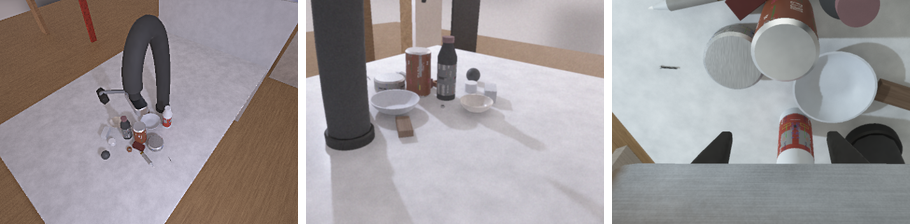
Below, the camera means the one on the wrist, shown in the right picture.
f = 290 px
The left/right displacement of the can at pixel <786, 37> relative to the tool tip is 0.006m right.
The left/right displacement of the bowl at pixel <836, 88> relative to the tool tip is 0.086m right.
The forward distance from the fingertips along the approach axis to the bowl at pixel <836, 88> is 0.233m.
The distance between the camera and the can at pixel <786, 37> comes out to 0.264m.
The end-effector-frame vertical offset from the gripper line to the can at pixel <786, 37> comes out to 0.021m up.
